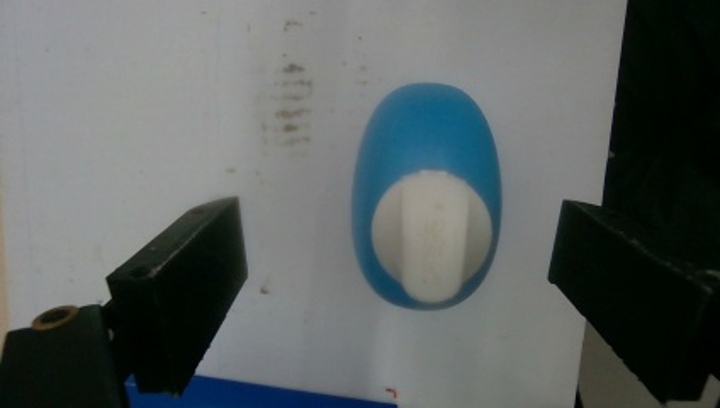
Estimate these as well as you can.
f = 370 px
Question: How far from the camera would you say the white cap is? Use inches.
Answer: 3.7

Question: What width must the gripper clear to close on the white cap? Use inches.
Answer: 1.2

